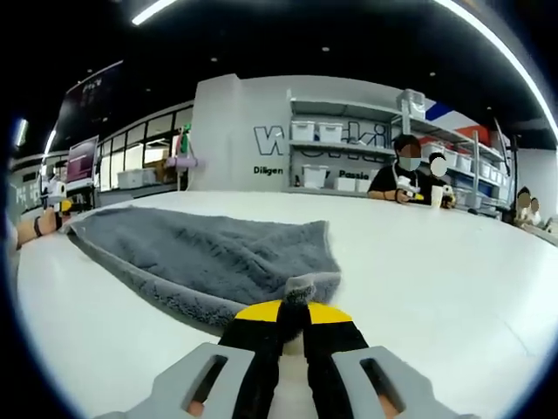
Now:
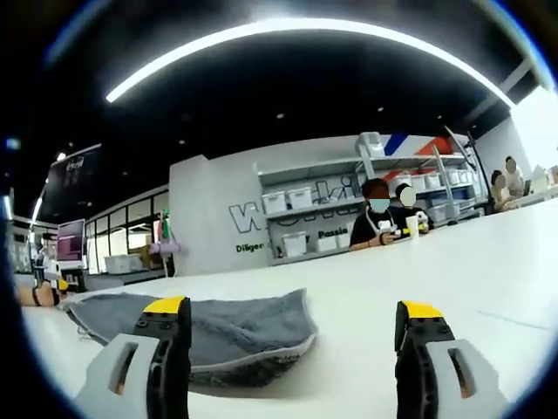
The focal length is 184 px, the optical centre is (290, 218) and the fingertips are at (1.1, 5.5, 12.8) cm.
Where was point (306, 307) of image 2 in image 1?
[327, 244]
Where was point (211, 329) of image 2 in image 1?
[219, 250]
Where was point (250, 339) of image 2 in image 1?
[265, 269]
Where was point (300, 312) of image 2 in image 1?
[321, 248]
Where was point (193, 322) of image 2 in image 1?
[199, 240]
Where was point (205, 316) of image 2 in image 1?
[214, 234]
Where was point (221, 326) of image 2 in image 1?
[231, 248]
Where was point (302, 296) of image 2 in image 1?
[323, 229]
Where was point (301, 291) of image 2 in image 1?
[323, 223]
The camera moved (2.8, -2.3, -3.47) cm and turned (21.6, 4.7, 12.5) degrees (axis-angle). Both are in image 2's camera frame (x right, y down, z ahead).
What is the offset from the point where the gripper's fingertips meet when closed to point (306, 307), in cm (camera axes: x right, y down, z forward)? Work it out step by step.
Same point in image 1: (327, 244)
Lens distortion: small
With the camera's turn undone = (327, 244) rotated by (-21.6, -4.7, -12.5) degrees = (329, 312)
Parallax in x = 329 - 306 = 23 px
Pixels from centre = 329 - 290 = 39 px
Depth = (focal length * move right - pixels from centre * move ahead) / parallax = (184 * 2.8 - 39 * (-3.47)) / 23 = (515.2 - (-135.33)) / 23 = 650.53 / 23 = 28.3 cm
Right of the camera ≈ 2.7 cm
Down from the camera ≈ 15.0 cm
Offset = (right, down, depth) - fingertips = (2.7, 15.0, 28.3) - (1.1, 5.5, 12.8) = (1.6, 9.5, 15.5) cm
Would the fingertips close on that exact spot? no
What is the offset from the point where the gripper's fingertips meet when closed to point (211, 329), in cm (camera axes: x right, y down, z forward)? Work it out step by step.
Same point in image 1: (219, 250)
Lens distortion: too large to triangulate
Estimated depth ≈ 22.9 cm
Right of the camera ≈ -12.3 cm
Down from the camera ≈ 17.3 cm
Offset = (right, down, depth) - fingertips = (-12.3, 17.3, 22.9) - (1.1, 5.5, 12.8) = (-13.4, 11.8, 10.1) cm
Would the fingertips close on that exact spot? no
